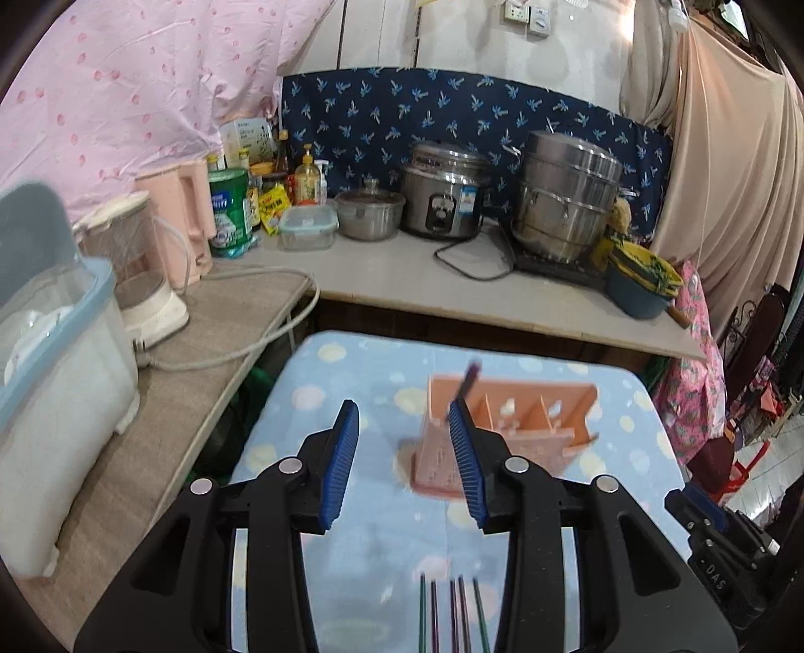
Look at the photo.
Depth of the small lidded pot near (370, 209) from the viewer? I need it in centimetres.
73 cm.
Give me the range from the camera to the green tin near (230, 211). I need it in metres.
0.60 m.
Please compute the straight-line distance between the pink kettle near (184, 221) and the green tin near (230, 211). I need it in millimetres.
168 mm.
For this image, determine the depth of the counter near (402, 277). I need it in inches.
26 in.
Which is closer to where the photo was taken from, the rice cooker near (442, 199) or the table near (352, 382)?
The table.
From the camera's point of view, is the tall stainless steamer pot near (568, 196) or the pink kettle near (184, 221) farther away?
The tall stainless steamer pot.
